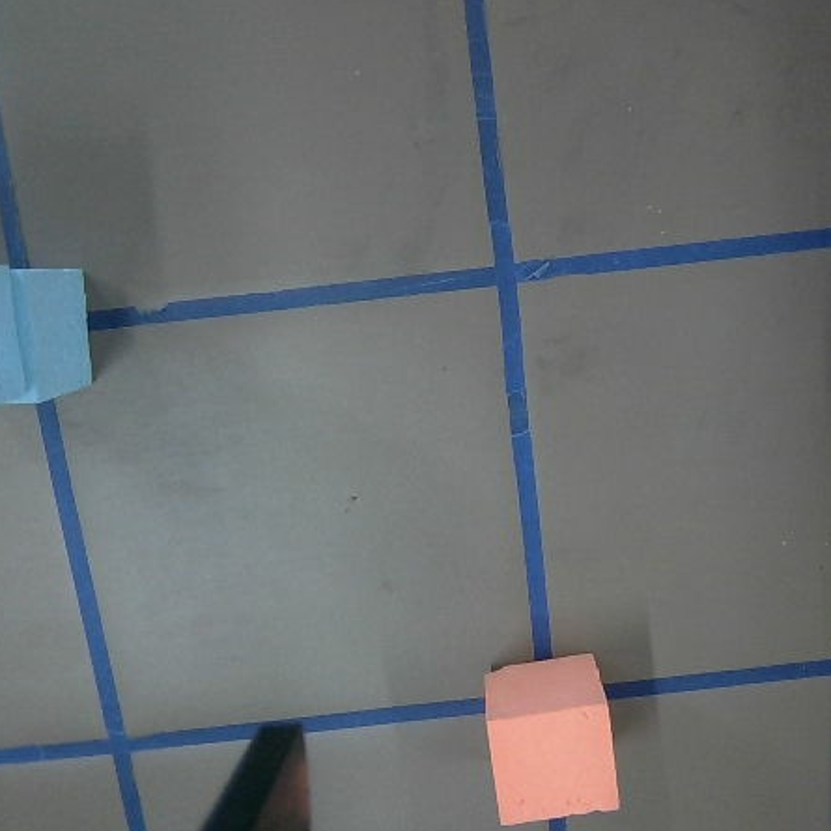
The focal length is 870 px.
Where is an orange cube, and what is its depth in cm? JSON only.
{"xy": [548, 723], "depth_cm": 43.3}
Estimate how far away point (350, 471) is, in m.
0.466
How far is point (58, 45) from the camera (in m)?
0.421
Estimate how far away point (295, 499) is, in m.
0.469
